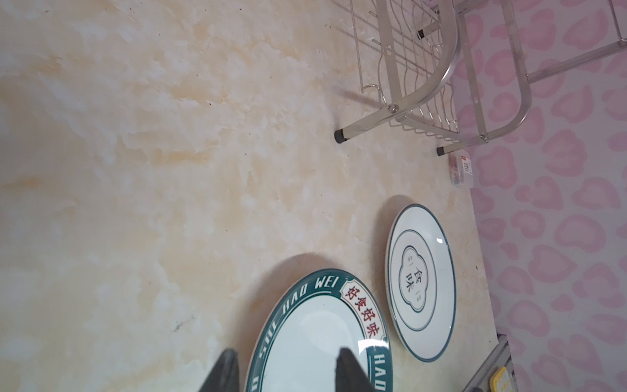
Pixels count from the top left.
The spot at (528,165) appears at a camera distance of 69.7 cm.
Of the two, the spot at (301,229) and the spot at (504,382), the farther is the spot at (504,382).
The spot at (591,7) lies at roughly 62.3 cm from the camera.
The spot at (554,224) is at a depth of 67.4 cm.
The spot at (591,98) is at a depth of 63.1 cm.
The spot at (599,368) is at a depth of 64.0 cm.
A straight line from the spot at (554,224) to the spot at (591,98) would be 23.7 cm long.
